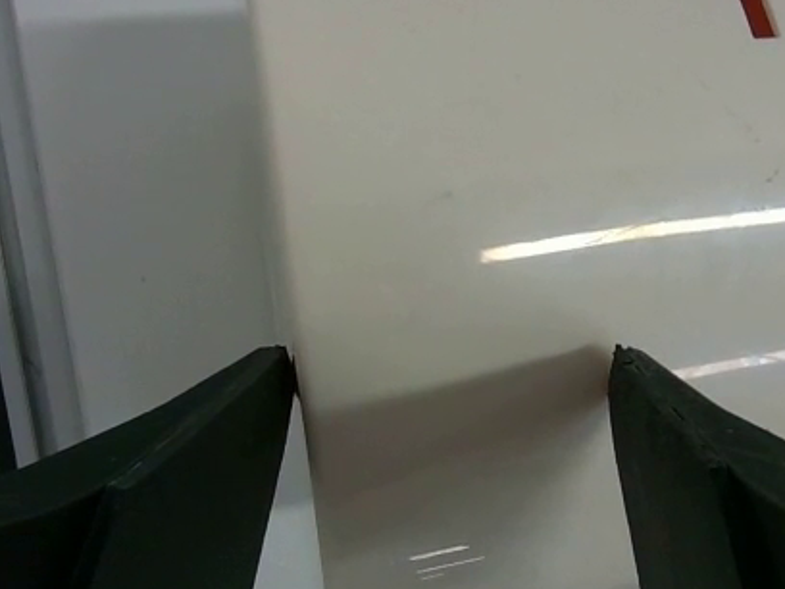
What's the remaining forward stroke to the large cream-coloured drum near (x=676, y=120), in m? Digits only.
0.040
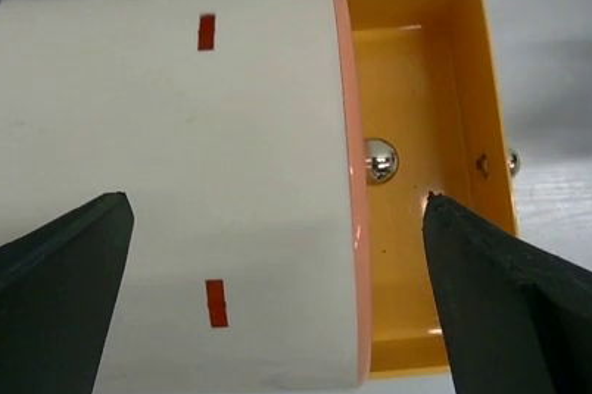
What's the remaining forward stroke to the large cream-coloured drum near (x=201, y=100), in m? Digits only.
0.083
